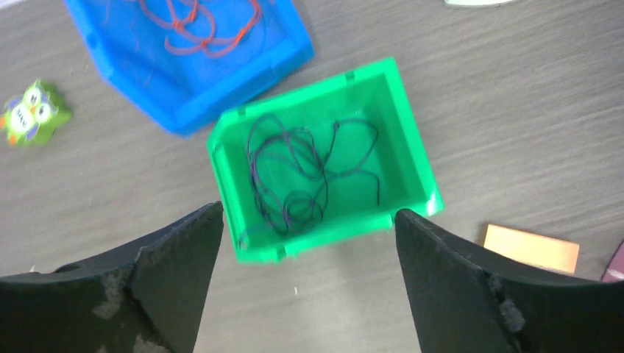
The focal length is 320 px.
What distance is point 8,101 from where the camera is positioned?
0.378 m

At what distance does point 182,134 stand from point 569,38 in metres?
0.376

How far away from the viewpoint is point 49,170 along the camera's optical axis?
0.364m

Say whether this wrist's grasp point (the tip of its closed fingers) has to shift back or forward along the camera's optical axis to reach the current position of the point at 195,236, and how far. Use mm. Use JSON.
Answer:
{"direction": "back", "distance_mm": 33}

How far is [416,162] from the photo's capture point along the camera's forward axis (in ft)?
0.758

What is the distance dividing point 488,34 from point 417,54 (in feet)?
0.227

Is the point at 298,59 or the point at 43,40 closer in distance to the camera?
the point at 298,59

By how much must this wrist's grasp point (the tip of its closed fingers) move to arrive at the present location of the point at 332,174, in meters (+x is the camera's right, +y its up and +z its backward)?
(0.022, 0.020, -0.166)

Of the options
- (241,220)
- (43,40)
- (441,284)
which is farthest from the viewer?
(43,40)

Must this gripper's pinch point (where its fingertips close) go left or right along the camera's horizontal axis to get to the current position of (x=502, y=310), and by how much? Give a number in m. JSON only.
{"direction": "right", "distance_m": 0.042}

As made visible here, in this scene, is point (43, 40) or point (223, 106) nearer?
point (223, 106)

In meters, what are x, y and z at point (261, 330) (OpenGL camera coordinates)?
(-0.052, -0.154, -0.318)

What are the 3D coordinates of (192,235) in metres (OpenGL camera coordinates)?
(-0.044, -0.021, -0.114)

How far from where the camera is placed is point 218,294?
1.071 ft

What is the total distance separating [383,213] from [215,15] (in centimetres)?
27.9

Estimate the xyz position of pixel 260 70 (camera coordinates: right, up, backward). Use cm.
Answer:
(-4.7, 9.4, -27.9)

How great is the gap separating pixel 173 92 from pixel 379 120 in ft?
0.668

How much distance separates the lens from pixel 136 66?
269 millimetres

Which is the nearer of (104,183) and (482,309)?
(482,309)

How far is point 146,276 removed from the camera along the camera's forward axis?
0.082m

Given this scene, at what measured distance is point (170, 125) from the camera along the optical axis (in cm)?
28.2

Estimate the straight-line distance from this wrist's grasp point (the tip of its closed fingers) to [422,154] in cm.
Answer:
12.0

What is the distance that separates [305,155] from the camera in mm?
320

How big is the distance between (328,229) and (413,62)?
0.629ft

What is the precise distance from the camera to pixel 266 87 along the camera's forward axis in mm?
309

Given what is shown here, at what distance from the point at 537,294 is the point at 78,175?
1.419ft

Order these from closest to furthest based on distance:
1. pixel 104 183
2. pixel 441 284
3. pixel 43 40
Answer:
pixel 441 284, pixel 104 183, pixel 43 40
